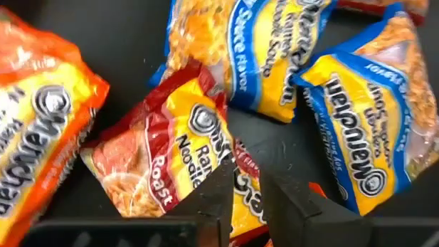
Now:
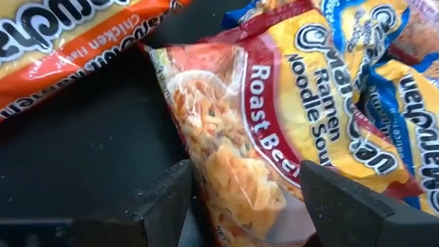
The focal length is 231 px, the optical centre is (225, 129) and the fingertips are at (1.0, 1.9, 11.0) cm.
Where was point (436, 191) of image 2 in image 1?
[364, 180]
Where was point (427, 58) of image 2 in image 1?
[388, 11]
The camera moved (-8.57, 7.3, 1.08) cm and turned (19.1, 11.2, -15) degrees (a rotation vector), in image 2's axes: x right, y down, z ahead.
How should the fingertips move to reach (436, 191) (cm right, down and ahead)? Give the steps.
In image 1: (364, 180)
Lens distortion: small
With the camera's turn undone = (364, 180) rotated by (-19.1, -11.2, 15) degrees = (296, 294)
Shift in x = 296 - 436 = -140 px
Pixels from centre = 296 - 225 = 71 px
Depth = (focal length · move right - pixels from centre · move ahead) / shift = (231 · (-8.57) - 71 · 1.08) / (-140) = (-1979.67 - 76.68) / (-140) = -2056.35 / (-140) = 14.7 cm
Right of the camera ≈ 13.6 cm
Down from the camera ≈ 4.0 cm
Offset = (right, down, depth) - fingertips = (13.6, 4.0, 14.7) - (1.0, 1.9, 11.0) = (12.6, 2.1, 3.7) cm
Would closing now pinch that exact spot? no
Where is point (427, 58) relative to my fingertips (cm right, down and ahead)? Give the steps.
In image 1: (388, 11)
Lens distortion: small
With the camera's turn undone = (388, 11) rotated by (-19.1, -11.2, 15) degrees = (330, 135)
Shift in x = 330 - 427 = -97 px
Pixels from centre = 330 - 225 = 105 px
Depth = (focal length · move right - pixels from centre · move ahead) / shift = (231 · (-8.57) - 105 · 1.08) / (-97) = (-1979.67 - 113.4) / (-97) = -2093.07 / (-97) = 21.6 cm
Right of the camera ≈ 19.1 cm
Down from the camera ≈ -6.7 cm
Offset = (right, down, depth) - fingertips = (19.1, -6.7, 21.6) - (1.0, 1.9, 11.0) = (18.1, -8.6, 10.6) cm
Would closing now pinch that exact spot? no
